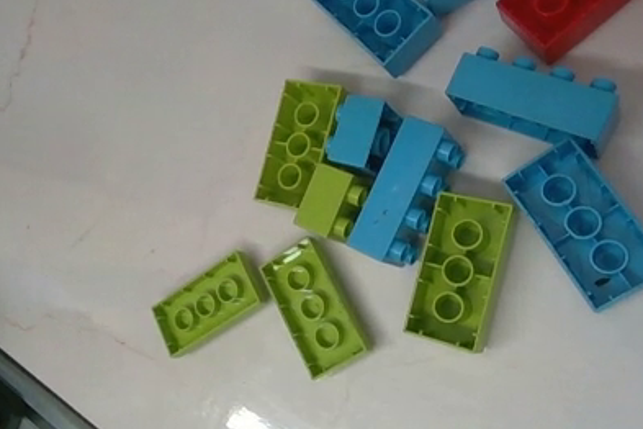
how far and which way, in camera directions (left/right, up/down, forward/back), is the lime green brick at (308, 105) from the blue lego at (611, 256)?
left 110 millimeters, up 73 millimeters, forward 73 millimeters
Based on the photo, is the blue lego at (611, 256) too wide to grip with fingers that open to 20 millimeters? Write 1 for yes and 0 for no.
1
